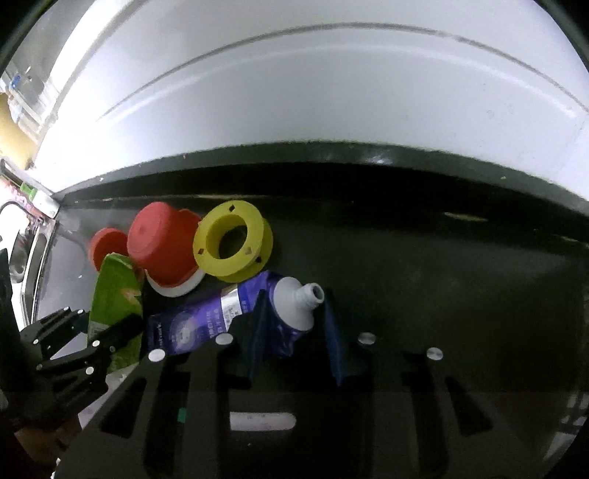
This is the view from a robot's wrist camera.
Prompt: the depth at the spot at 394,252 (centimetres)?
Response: 13.5 centimetres

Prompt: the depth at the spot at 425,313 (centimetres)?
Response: 11.5 centimetres

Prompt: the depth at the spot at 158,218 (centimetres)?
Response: 13.7 centimetres

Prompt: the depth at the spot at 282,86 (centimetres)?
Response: 9.9 centimetres

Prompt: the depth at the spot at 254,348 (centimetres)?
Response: 8.0 centimetres

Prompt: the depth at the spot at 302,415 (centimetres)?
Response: 10.7 centimetres

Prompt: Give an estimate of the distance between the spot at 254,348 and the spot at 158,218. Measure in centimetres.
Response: 11.4 centimetres

